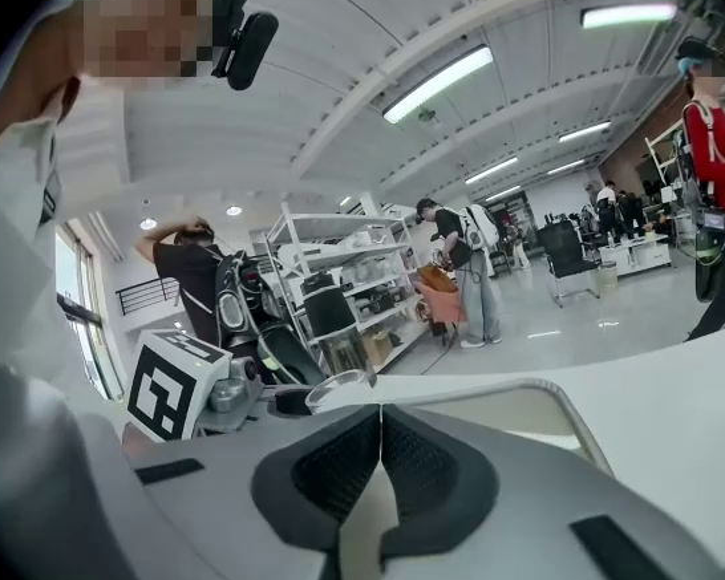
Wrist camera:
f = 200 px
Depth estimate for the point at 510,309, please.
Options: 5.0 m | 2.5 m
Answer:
2.5 m
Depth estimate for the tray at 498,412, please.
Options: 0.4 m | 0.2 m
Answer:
0.2 m
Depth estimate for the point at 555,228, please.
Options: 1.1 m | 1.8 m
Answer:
1.8 m
